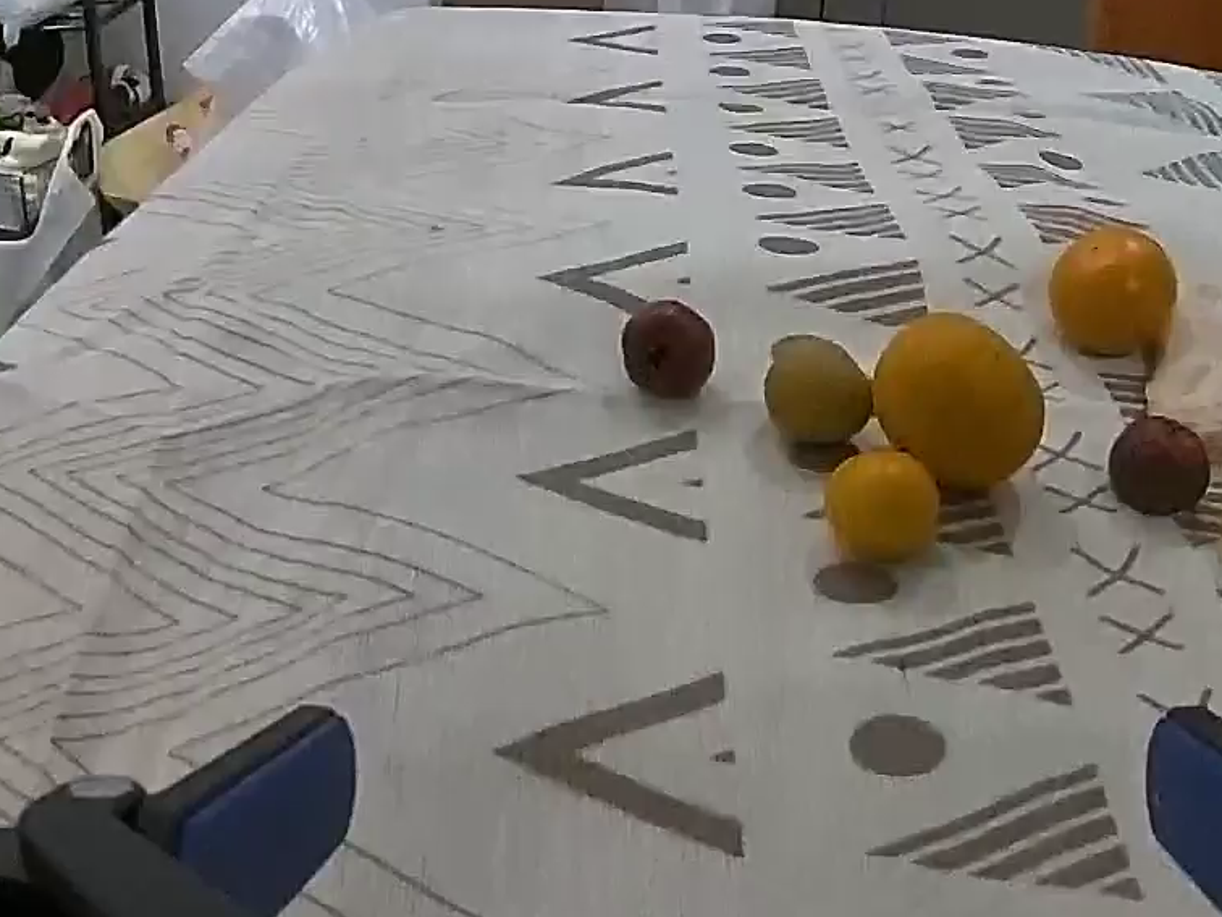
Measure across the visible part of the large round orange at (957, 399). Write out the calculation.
Real size ≈ 4.3 cm
Endpoints: (891, 339), (1025, 460)
Apparent size = √((1025 - 891)² + (460 - 339)²) = 181 px
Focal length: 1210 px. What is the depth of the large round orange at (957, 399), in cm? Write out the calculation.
Depth = focal length × real size / apparent size = 1210 × 4.3 / 181 = 28.7 cm
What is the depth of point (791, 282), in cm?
35.5
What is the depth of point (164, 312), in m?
0.321
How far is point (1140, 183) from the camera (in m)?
0.463
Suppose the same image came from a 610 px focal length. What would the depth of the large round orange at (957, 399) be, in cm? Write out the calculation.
Depth = focal length × real size / apparent size = 610 × 4.3 / 181 = 14.5 cm
